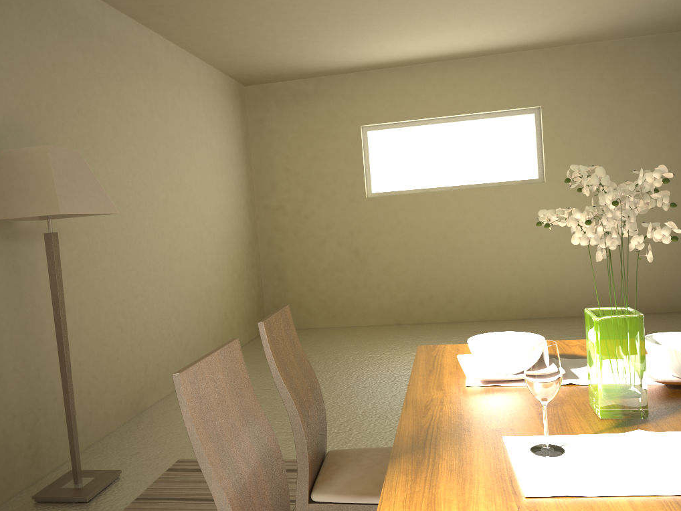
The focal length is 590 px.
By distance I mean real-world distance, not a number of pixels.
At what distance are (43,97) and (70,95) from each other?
273mm

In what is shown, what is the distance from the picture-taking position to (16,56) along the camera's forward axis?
3.34m

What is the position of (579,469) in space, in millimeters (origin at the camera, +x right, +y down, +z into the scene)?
(466, 416, 1156)

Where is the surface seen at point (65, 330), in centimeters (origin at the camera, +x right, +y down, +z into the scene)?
(-143, 39, 309)

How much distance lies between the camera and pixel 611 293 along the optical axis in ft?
21.6

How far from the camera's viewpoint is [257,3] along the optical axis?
178 inches

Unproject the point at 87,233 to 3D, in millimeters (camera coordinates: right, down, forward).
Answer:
(-1655, -147, 3878)

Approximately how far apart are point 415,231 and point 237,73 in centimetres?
268

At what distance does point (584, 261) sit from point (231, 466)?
6069 millimetres

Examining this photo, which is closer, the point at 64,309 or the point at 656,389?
the point at 656,389

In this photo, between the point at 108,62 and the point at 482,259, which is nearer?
the point at 108,62

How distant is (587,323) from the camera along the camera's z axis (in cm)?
147

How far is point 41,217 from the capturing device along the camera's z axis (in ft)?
10.9

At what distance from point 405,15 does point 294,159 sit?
252 cm

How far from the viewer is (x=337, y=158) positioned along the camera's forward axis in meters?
7.03

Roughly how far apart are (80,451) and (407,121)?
487cm

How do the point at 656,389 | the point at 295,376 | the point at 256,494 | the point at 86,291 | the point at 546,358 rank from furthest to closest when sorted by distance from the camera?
the point at 86,291 > the point at 295,376 > the point at 656,389 > the point at 256,494 > the point at 546,358

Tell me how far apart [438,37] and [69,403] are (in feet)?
15.1

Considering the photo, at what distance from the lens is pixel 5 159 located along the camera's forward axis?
2.91 metres

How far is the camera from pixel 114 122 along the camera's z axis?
4276 mm

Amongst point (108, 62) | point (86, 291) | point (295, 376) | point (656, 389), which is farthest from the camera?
point (108, 62)

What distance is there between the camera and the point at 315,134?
7056mm
